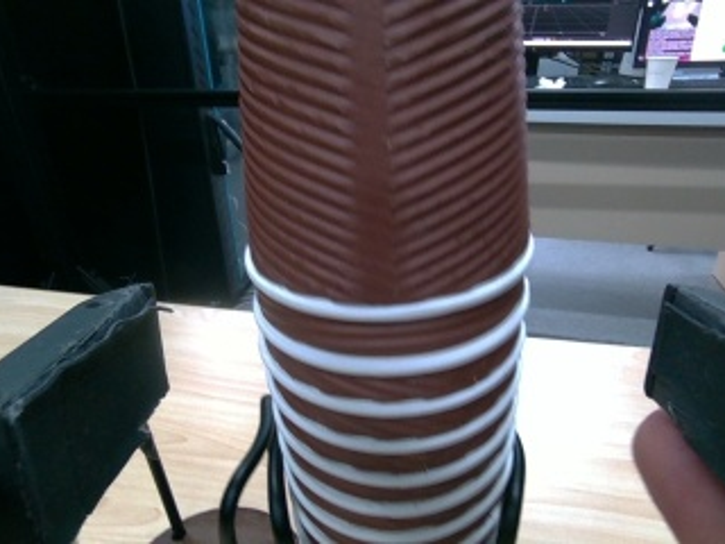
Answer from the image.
[INFO] lens-to-point at (191, 157) distance: 4.7 feet.
[INFO] Euclidean distance the point at (257, 502) to the point at (544, 252): 6.8 feet.
[INFO] depth excess of the point at (544, 252) over the point at (257, 502): 6.1 feet.
